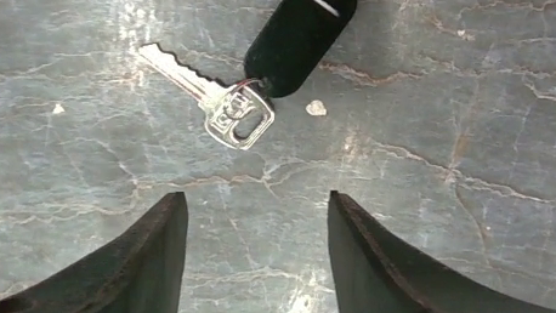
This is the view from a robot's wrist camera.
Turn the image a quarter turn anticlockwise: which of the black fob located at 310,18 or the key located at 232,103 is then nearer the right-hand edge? The key.
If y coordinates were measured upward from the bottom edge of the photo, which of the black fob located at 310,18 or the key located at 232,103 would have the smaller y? The key.
